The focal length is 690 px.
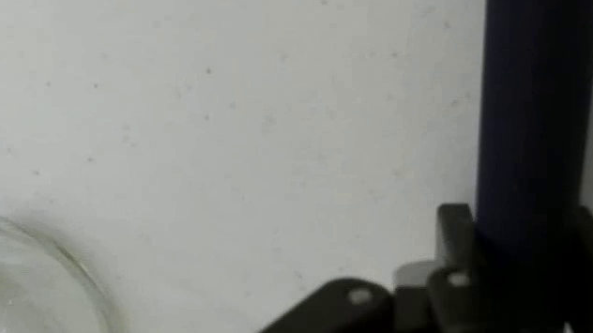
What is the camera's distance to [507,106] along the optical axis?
0.13 m

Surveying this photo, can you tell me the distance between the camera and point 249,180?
0.665 ft

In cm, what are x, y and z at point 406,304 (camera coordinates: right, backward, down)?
(2.0, -12.5, 2.5)

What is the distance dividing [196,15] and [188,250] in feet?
0.24

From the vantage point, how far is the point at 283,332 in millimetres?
109

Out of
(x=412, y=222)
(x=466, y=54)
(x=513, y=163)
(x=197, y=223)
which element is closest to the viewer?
(x=513, y=163)

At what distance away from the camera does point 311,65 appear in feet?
0.60

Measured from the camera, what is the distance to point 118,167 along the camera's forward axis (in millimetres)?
221

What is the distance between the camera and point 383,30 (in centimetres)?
17.2

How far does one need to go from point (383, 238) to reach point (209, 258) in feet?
0.19

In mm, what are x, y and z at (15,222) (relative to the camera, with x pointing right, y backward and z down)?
(-93, -249, 19)

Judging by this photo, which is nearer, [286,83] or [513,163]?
[513,163]

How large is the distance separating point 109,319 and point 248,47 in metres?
0.11

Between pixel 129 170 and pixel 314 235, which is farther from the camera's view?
pixel 129 170

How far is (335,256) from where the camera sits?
0.20 metres

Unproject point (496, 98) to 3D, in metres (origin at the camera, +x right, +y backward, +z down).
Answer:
(0.040, -0.134, -0.014)

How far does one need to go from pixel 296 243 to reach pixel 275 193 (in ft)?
0.05

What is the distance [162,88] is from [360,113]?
0.197 ft

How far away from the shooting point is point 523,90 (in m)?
0.13

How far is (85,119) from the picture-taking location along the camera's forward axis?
220 mm

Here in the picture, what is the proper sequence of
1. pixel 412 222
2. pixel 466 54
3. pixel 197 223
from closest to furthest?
pixel 466 54 → pixel 412 222 → pixel 197 223

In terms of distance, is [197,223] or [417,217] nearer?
[417,217]
